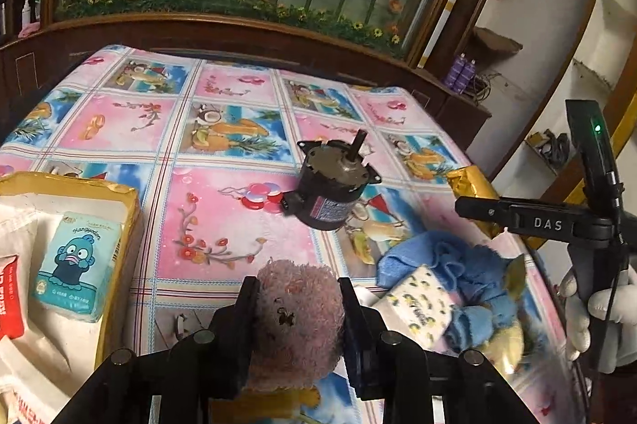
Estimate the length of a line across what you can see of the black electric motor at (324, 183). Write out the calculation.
Actual size ~ 8.0 cm
Endpoints: (289, 191), (378, 173)
Size in the image = sqrt((378 - 289)**2 + (191 - 173)**2) = 91 px
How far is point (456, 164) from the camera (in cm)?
42.3
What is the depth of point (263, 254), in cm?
22.3
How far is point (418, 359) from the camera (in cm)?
6.6
